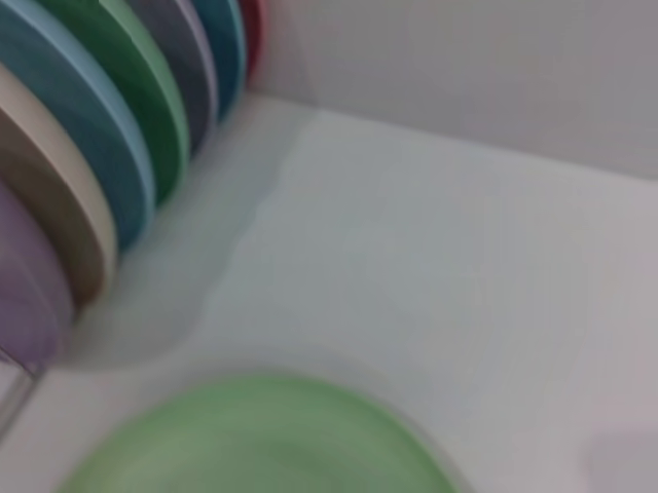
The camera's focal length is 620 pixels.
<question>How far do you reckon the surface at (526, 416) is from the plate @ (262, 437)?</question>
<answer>~129 mm</answer>
